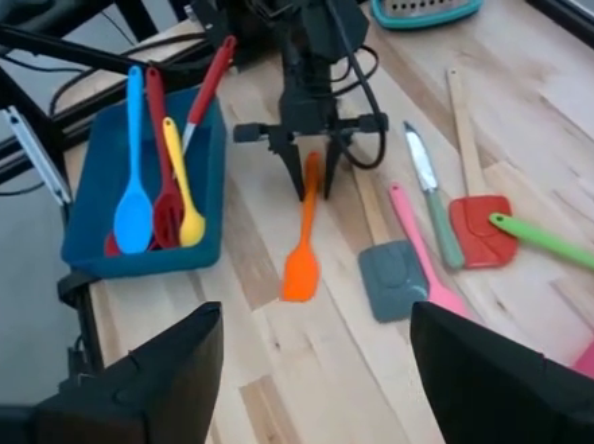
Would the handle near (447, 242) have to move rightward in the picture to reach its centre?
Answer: no
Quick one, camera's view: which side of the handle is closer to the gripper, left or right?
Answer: left
